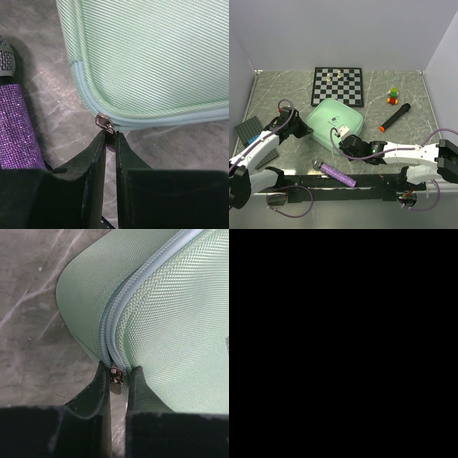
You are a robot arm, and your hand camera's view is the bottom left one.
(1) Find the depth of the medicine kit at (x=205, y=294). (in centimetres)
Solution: Roughly 13.1 cm
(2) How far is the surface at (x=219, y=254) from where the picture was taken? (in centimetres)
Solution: Roughly 12.2 cm
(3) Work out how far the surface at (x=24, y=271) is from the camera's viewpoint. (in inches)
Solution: Roughly 6.3 in
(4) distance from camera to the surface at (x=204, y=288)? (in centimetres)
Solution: Roughly 12.9 cm
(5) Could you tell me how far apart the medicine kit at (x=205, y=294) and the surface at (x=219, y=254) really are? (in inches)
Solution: Roughly 1.0 in
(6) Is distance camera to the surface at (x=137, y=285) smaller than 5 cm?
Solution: No
